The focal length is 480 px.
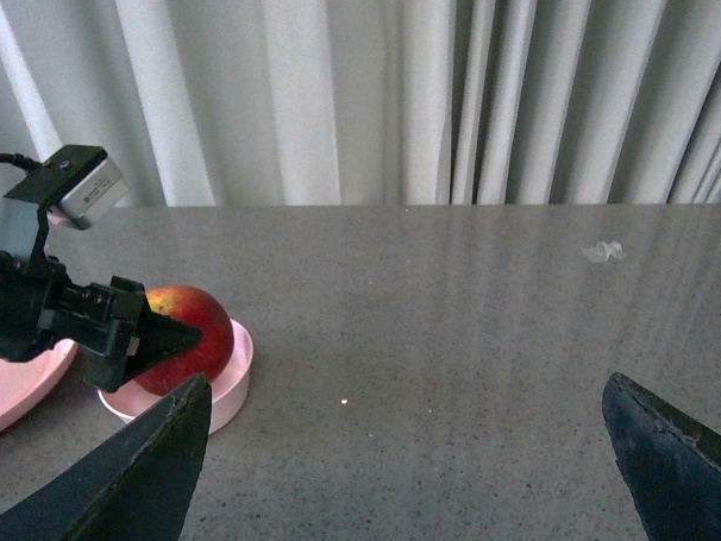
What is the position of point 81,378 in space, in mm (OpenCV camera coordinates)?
(-248, 97, 420)

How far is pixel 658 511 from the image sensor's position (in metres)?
0.08

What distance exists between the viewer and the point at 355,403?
0.39m

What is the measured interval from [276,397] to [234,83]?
17.93 inches

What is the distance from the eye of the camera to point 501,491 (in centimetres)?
32.0

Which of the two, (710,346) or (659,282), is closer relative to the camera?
(710,346)

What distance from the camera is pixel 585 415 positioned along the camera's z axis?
1.229 ft

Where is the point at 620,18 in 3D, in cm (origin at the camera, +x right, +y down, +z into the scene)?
(31.1, -30.2, 56.3)

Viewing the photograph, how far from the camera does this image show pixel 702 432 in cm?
7.8

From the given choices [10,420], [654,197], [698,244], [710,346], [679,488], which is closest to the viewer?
[679,488]

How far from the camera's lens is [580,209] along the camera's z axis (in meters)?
0.71

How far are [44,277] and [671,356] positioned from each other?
0.50 m

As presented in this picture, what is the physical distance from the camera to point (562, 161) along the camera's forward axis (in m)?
0.68

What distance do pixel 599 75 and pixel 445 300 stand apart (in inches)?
14.51

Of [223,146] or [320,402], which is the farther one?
[223,146]

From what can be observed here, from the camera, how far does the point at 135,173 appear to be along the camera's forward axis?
744mm

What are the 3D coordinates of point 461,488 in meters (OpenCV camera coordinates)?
(0.070, 0.151, 0.324)

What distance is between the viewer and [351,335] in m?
0.47

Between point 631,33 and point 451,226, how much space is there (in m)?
0.32

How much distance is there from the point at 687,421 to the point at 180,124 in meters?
0.70

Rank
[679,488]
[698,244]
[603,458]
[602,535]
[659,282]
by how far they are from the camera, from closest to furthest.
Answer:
[679,488] → [602,535] → [603,458] → [659,282] → [698,244]

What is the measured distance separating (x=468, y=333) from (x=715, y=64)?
0.47 m

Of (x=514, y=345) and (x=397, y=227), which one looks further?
(x=397, y=227)
